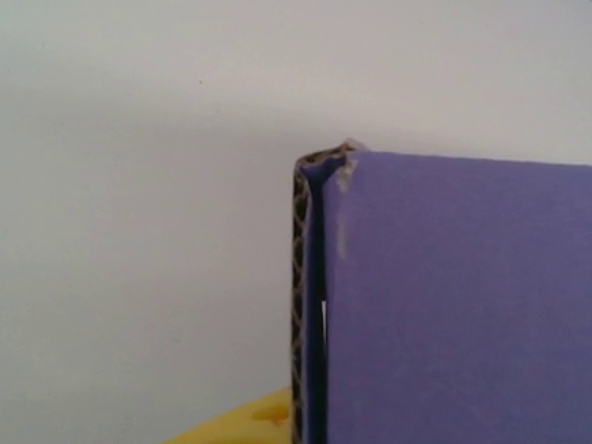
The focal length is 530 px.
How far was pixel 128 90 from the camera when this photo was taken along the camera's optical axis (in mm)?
301

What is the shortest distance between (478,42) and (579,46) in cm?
11.2

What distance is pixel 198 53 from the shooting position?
0.330m

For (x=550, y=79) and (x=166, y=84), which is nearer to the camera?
(x=166, y=84)

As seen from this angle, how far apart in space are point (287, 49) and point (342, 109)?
0.190 feet

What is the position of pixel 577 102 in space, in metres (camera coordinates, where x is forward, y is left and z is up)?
(0.409, -0.224, 0.095)

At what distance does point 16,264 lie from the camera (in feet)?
0.777

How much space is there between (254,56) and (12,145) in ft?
0.497

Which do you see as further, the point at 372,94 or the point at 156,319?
the point at 372,94

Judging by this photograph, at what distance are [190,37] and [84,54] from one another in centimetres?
6.5

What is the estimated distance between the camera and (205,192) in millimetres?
279

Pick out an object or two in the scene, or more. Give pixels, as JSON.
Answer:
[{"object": "purple panel", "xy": [532, 353]}]

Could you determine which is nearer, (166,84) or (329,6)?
(166,84)

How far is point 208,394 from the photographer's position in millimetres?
228

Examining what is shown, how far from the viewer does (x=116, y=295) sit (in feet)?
0.788

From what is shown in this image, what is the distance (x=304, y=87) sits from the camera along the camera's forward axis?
0.338 meters

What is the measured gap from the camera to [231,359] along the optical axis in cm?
23.8

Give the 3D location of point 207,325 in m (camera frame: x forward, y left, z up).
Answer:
(0.243, 0.040, -0.047)
